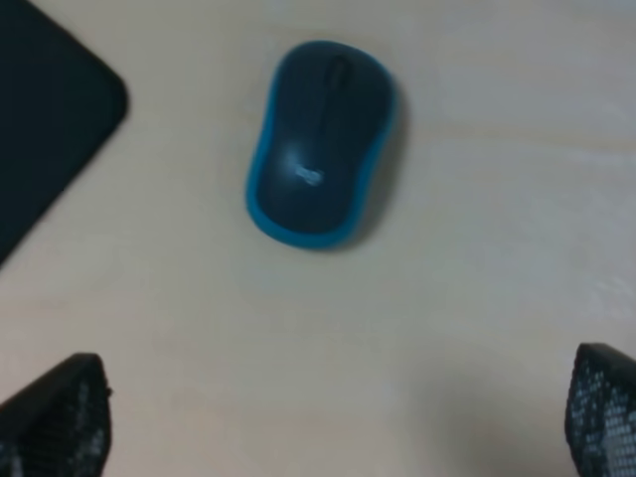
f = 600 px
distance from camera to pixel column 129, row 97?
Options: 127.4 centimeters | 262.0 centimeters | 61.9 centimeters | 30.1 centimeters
30.1 centimeters
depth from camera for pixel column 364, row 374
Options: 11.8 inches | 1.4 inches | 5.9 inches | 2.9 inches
11.8 inches
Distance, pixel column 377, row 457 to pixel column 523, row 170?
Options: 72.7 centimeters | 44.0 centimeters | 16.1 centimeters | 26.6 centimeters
16.1 centimeters
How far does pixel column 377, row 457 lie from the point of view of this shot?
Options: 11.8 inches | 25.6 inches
11.8 inches
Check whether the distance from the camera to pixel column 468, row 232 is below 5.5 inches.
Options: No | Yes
No
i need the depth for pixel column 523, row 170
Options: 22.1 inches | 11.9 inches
11.9 inches
